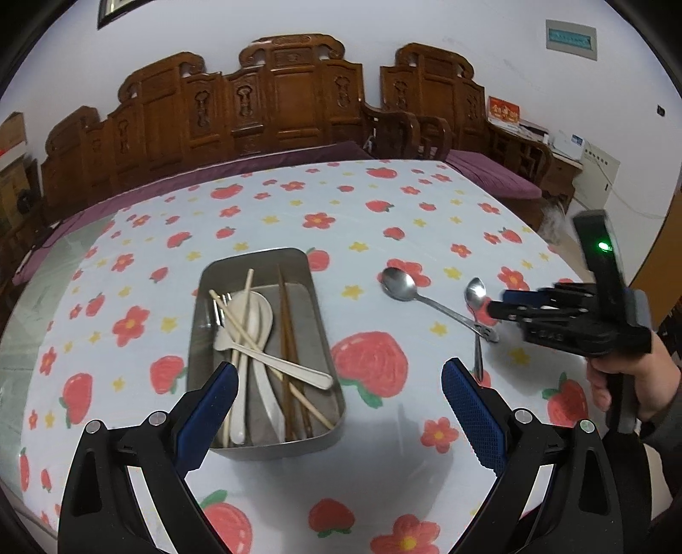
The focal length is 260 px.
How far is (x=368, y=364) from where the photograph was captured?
0.832ft

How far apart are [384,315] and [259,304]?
14.0 cm

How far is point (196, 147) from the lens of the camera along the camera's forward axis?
1026 mm

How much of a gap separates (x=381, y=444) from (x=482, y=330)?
0.585 feet

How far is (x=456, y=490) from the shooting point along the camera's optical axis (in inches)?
6.23

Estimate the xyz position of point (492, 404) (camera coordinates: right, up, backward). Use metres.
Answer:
(0.054, -0.040, -0.075)

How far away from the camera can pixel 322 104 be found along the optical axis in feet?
3.511

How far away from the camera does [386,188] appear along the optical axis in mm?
548

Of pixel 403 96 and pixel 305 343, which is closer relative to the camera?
pixel 305 343

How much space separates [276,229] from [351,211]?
142 millimetres

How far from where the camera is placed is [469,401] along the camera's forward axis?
0.084 m

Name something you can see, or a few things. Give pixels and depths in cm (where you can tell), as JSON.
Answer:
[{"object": "small spoon", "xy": [475, 292], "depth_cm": 30.1}, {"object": "steel tray", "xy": [313, 298]}, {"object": "carved wooden bench", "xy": [277, 98], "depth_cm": 100.9}, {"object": "large spoon", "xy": [398, 283], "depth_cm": 30.8}]

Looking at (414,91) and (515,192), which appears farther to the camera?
(414,91)

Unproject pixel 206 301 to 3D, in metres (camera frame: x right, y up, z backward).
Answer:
(-0.148, -0.012, -0.264)

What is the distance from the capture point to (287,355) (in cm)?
24.1

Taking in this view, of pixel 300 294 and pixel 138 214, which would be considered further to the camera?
pixel 138 214

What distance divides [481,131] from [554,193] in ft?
1.984

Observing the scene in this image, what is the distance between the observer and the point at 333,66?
96.4 cm
